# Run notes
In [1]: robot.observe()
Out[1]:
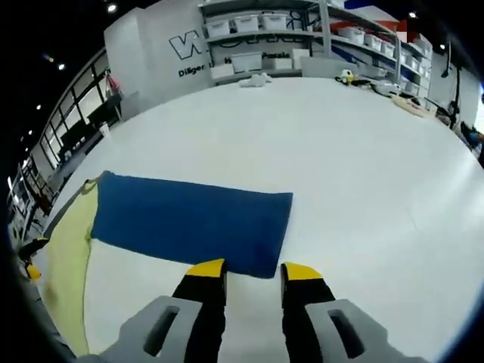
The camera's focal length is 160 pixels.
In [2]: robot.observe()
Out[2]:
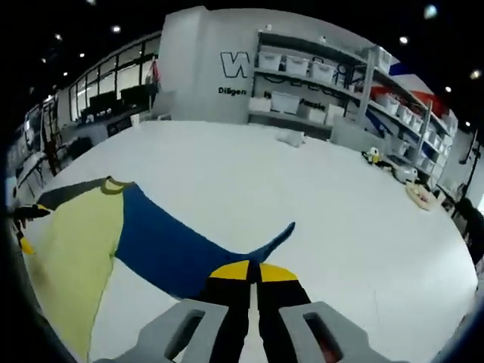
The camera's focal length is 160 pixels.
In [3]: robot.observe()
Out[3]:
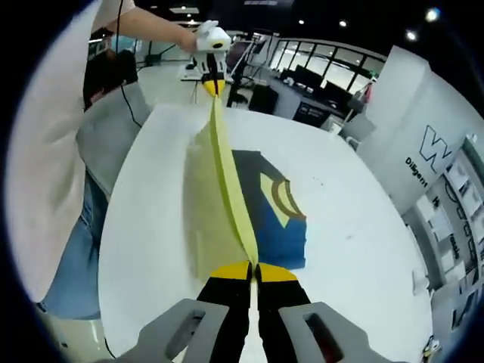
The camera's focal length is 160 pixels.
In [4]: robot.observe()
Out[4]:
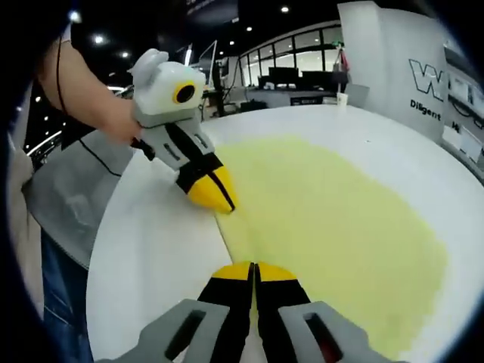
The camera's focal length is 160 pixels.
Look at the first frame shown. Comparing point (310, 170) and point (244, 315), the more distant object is point (310, 170).
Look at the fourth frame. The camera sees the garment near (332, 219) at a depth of 14.8 cm.
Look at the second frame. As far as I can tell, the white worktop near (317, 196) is 40.7 cm from the camera.
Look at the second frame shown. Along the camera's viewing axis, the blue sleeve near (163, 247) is 23.1 cm out.
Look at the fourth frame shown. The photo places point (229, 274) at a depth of 8.6 cm.
